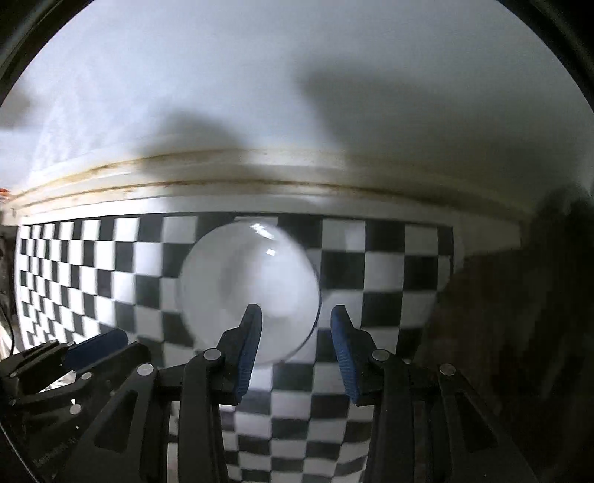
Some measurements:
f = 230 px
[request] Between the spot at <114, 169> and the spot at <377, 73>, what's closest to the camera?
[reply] That would be the spot at <377, 73>.
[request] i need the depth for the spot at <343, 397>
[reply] The depth is 8.2 inches.
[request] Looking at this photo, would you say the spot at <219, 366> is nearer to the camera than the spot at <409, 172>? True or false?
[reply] True.
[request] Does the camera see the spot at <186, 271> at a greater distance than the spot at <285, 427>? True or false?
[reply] False.
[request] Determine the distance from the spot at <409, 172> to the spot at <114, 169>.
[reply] 12.4 inches
